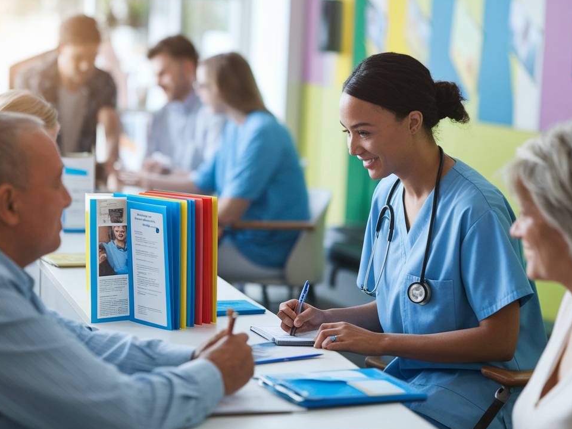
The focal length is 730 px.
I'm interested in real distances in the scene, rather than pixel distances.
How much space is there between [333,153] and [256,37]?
5.40ft

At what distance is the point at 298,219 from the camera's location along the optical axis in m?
4.14

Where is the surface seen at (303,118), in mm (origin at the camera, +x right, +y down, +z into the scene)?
(162, -903, 6860)

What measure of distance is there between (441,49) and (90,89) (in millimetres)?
2309

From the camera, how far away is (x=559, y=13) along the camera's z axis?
3647mm

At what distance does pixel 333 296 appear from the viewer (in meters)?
5.21

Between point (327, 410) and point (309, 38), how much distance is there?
5737 mm

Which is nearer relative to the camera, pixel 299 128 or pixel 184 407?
pixel 184 407

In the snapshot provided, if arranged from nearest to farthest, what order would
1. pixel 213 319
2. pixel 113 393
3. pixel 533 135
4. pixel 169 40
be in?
pixel 113 393
pixel 213 319
pixel 533 135
pixel 169 40

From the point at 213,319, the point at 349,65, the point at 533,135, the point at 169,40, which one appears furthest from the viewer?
the point at 349,65

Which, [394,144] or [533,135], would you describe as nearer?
[394,144]

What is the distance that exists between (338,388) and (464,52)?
3453mm

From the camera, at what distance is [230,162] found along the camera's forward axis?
14.3 ft

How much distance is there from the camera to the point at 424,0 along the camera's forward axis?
4956 millimetres

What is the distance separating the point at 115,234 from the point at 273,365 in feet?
1.78

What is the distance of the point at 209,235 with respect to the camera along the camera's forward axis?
5.99ft

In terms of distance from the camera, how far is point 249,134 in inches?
159

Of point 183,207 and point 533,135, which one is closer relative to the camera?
point 183,207

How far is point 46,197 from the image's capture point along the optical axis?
127 centimetres

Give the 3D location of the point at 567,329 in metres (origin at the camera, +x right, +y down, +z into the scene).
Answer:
(0.55, 0.23, 1.42)

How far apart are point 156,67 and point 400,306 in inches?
139

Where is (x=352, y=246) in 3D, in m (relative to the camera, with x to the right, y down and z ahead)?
(0.48, 0.23, 5.23)

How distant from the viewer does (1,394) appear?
1078mm
